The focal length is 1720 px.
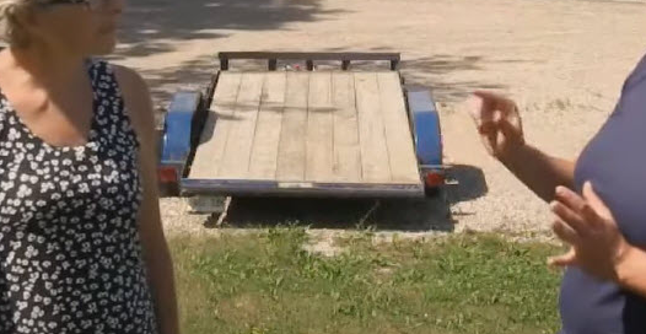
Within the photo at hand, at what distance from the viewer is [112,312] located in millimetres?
3440

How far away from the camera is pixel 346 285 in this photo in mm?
9364

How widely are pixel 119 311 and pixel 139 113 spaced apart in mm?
425

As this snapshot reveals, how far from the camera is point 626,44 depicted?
66.1 ft

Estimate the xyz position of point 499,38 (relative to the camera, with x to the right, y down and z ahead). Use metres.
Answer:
(2.10, -1.53, 20.47)

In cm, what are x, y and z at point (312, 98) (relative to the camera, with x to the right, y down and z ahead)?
(-8, -53, 1348)

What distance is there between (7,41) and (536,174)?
121 cm

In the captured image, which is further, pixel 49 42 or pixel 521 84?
pixel 521 84

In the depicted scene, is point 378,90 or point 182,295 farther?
point 378,90

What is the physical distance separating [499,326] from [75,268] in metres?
5.19

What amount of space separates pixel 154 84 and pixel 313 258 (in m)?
6.88

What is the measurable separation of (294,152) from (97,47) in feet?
27.9

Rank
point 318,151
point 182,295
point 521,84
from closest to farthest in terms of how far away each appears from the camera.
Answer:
point 182,295, point 318,151, point 521,84

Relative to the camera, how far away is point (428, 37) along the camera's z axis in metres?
20.4

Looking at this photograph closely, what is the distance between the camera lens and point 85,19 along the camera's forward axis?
333 cm

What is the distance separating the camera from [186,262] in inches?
392

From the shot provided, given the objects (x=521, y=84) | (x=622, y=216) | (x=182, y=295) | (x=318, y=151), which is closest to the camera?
(x=622, y=216)

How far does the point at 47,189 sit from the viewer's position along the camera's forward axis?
331cm

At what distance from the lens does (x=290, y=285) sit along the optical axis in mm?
9316

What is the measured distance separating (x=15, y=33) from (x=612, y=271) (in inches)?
48.3

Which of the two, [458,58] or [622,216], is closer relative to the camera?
[622,216]

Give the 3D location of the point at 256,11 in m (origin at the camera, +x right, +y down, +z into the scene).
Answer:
(-0.88, -2.05, 22.80)

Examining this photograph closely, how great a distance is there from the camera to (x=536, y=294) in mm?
9111
